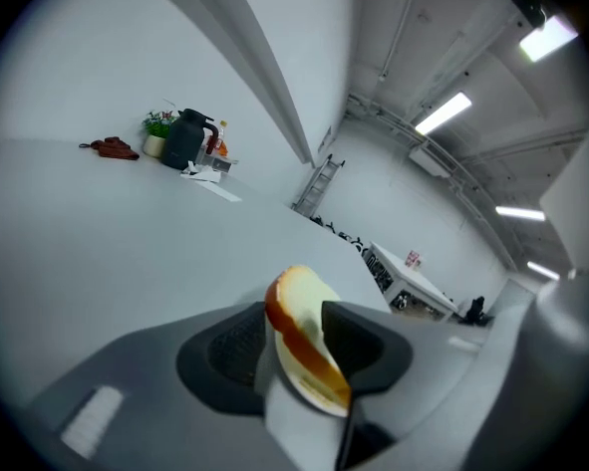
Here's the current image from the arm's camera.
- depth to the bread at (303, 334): 8.7 centimetres
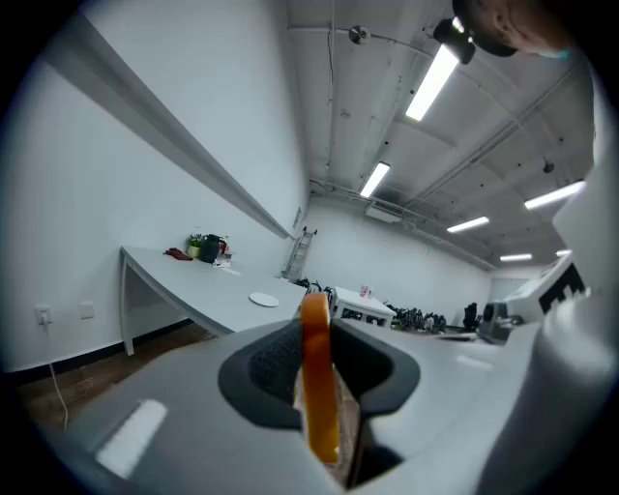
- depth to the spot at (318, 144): 236.6 centimetres
